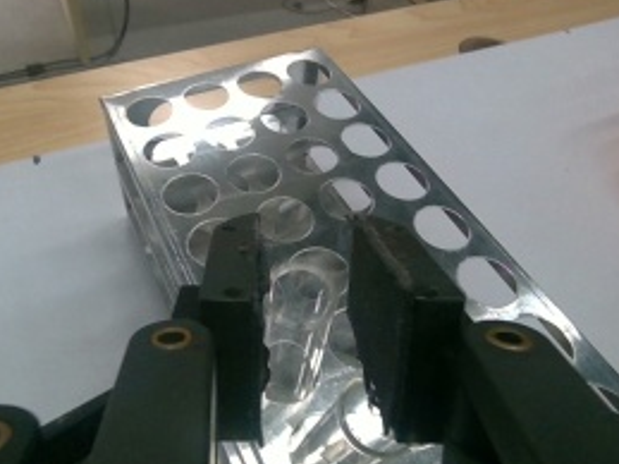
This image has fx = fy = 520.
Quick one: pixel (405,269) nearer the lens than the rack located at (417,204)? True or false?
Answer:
True
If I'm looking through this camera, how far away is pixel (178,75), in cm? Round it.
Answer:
Roughly 37 cm.
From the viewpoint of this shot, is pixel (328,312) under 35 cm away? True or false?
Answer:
True
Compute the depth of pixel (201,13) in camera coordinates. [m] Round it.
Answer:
I'd say 1.69 m.
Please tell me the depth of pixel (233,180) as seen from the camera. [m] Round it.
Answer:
The camera is 0.18 m from pixel (233,180).
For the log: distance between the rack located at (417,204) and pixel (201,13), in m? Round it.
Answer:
That's roughly 1.71 m.
